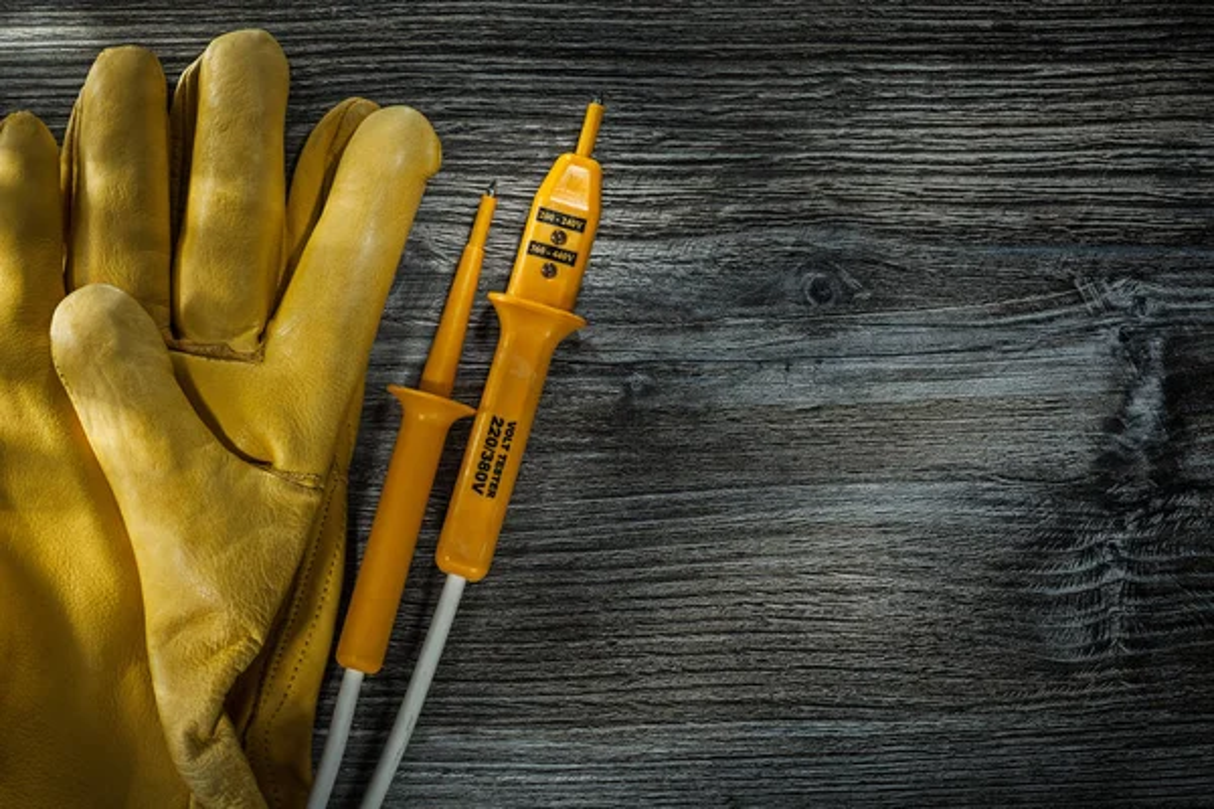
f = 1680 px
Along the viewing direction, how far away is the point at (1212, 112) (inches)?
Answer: around 19.8 inches
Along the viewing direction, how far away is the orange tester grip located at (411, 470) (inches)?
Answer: around 18.8 inches
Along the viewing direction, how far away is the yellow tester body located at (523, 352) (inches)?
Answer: around 18.9 inches
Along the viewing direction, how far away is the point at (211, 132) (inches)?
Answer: around 18.2 inches
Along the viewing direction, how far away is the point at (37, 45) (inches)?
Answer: around 19.5 inches
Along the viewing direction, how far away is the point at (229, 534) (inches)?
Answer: around 17.7 inches
